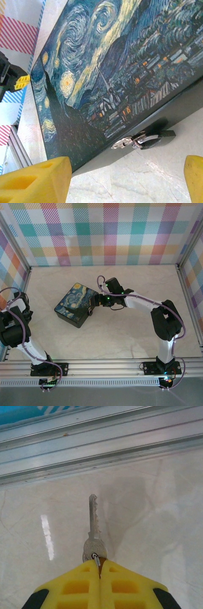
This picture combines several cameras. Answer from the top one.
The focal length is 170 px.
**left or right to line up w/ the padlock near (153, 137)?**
For the padlock near (153, 137), it's right.

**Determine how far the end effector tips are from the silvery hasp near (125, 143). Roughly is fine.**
Around 5 cm, I'd say.

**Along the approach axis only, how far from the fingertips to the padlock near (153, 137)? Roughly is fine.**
About 6 cm along the axis.

